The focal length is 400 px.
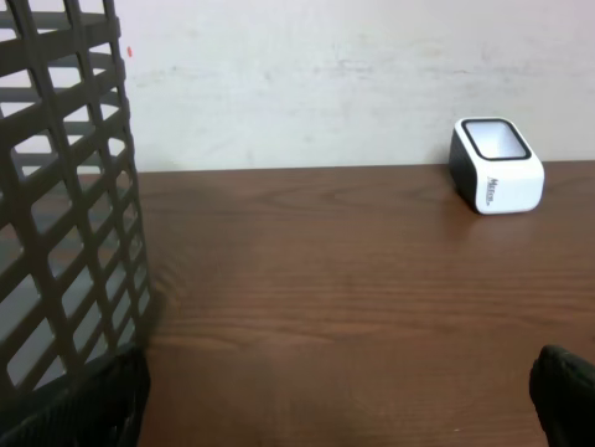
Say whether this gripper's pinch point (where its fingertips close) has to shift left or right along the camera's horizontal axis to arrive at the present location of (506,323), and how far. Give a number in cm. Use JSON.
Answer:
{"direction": "right", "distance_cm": 16.9}

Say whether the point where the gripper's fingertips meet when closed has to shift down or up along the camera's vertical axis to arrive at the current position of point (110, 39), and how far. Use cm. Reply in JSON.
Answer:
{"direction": "up", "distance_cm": 13.9}

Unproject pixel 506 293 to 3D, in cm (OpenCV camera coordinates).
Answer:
(19.5, 6.6, 35.7)

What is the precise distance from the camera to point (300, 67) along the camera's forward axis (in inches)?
21.74

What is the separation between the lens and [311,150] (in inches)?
24.16

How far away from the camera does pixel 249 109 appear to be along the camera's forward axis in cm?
58.2

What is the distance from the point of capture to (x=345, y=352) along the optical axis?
1.031ft

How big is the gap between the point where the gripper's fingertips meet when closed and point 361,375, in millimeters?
217

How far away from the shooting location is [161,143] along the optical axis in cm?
60.7

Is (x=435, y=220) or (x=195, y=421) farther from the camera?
(x=435, y=220)

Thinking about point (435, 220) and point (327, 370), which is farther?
point (435, 220)

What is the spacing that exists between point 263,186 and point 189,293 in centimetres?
22.9

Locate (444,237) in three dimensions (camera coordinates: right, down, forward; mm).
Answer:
(167, 16, 442)

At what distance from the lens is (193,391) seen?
0.29m

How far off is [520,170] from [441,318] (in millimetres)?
234

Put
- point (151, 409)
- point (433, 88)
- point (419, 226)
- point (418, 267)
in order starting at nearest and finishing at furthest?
point (151, 409) < point (418, 267) < point (419, 226) < point (433, 88)

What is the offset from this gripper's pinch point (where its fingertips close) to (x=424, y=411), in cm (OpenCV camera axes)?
(7.8, 9.4, 17.0)

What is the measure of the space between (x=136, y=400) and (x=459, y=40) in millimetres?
583

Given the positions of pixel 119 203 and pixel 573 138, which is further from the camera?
pixel 573 138

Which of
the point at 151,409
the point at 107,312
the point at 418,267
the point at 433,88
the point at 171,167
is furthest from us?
the point at 171,167

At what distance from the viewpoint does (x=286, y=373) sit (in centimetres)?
30.1

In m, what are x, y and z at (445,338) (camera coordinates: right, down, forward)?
(0.121, 0.094, 0.317)

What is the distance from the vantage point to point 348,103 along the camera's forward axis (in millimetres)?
577

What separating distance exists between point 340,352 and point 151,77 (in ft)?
1.47

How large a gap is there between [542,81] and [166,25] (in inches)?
20.77

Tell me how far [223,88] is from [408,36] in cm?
26.2

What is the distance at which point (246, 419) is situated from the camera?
272 millimetres
